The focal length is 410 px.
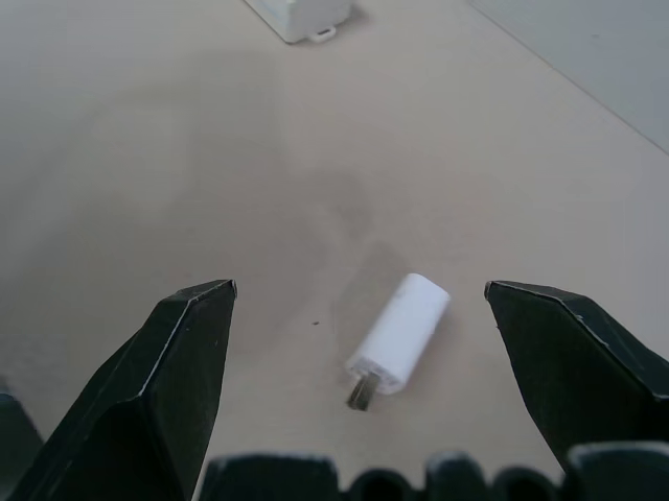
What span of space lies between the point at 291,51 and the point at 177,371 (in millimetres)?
264

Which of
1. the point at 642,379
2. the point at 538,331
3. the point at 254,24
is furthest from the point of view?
the point at 254,24

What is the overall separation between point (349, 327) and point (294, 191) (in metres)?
0.082

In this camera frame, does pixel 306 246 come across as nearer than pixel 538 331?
No

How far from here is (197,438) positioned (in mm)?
72

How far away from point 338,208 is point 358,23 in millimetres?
165

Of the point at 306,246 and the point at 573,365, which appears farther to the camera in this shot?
the point at 306,246

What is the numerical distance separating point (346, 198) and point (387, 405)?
11.2 centimetres

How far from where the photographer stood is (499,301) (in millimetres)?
97

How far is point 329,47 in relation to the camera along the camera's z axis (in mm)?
289

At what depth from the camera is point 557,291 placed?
0.081 meters

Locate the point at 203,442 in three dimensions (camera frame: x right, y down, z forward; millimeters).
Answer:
(-23, 35, 75)

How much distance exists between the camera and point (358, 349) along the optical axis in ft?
0.624

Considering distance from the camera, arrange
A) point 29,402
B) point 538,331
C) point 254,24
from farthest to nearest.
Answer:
point 254,24, point 29,402, point 538,331

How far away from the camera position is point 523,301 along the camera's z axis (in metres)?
0.086

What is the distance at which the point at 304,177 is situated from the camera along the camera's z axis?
0.235 metres

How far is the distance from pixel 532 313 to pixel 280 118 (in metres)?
0.206

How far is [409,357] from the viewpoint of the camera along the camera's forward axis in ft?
0.549

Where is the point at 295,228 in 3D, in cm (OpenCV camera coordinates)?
(-1.8, -1.1, 22.0)

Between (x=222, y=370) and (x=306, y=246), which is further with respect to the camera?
(x=306, y=246)

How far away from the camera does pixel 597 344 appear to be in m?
0.065

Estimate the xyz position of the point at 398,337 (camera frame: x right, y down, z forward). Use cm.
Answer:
(2.9, 3.6, 16.9)
